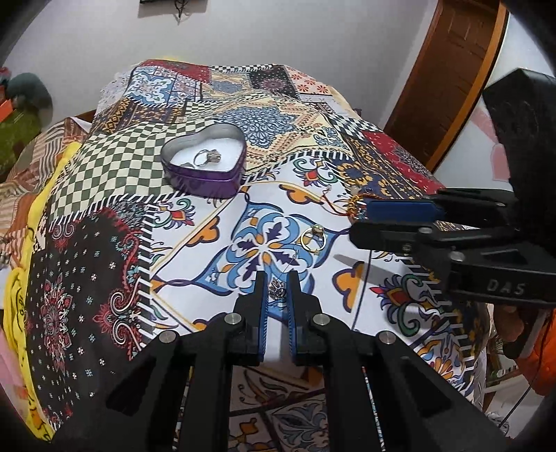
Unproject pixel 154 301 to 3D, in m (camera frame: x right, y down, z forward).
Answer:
(-0.090, 0.056, 0.128)

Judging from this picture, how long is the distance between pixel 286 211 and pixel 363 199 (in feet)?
0.273

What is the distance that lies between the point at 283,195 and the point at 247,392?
0.154 m

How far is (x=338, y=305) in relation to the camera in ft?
0.384

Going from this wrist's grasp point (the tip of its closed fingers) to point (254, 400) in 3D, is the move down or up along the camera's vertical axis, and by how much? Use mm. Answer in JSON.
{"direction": "down", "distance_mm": 63}

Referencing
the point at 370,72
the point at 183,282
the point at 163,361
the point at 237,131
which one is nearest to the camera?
the point at 163,361

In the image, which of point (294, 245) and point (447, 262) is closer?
point (447, 262)

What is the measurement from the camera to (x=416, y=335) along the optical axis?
0.098m

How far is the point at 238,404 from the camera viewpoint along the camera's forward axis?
87mm

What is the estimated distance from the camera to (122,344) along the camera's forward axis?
105mm

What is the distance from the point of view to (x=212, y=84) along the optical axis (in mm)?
539

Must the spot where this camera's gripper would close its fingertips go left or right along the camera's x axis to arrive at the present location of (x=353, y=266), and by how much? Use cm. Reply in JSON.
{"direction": "right", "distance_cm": 5.2}

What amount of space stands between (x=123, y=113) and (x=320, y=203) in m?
0.415

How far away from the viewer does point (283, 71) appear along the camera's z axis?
2.167 feet

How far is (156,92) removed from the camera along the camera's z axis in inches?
15.15

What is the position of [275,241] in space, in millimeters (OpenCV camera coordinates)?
(-2, 13, 154)

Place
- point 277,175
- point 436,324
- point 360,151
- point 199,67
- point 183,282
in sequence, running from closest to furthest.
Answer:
point 436,324 < point 183,282 < point 277,175 < point 360,151 < point 199,67

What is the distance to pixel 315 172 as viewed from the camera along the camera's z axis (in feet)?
0.700

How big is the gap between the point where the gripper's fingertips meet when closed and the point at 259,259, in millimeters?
21

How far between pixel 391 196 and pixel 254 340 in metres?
0.207

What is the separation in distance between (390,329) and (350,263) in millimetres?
56

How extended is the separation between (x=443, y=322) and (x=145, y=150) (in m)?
0.359

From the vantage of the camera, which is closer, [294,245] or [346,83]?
[294,245]

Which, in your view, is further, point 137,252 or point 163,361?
point 137,252

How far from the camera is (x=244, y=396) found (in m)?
0.089

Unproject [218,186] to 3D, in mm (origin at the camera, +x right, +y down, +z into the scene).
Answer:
(-59, -36, 203)

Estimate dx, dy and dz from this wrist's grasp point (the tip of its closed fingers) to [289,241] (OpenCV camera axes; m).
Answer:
(0.008, -0.022, 0.025)
